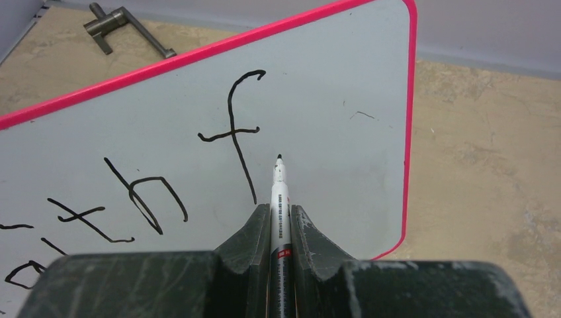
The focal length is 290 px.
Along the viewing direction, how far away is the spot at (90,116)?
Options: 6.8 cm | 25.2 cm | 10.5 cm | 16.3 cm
16.3 cm
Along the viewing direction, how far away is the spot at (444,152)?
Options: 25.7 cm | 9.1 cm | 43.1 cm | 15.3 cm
43.1 cm
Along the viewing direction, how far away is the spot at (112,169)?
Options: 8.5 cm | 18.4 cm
18.4 cm
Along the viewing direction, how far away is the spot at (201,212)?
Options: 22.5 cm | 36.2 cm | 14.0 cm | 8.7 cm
22.5 cm
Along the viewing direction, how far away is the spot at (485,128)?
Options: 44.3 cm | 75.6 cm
44.3 cm
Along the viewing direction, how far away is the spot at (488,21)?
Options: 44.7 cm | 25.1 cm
44.7 cm
